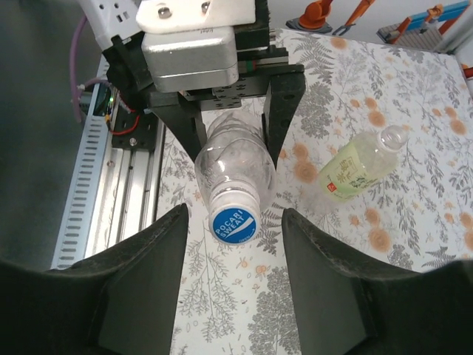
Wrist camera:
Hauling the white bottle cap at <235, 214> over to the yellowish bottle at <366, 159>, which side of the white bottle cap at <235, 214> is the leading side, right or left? right
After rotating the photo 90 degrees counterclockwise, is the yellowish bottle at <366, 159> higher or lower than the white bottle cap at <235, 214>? higher
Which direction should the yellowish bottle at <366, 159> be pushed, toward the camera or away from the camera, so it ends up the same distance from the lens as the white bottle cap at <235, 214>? toward the camera
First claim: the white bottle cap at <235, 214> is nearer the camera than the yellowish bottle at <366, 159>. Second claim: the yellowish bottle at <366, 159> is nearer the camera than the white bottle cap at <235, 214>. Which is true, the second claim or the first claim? the first claim
